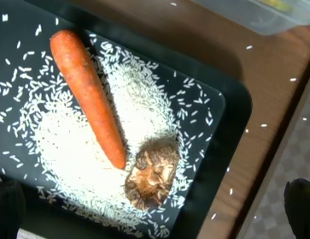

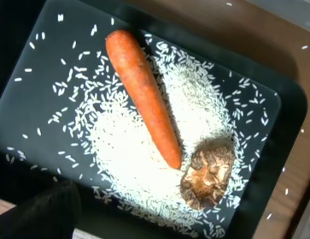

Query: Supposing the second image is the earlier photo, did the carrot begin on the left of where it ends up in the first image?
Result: no
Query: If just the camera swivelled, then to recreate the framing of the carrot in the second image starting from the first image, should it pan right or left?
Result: left
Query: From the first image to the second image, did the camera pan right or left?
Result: left
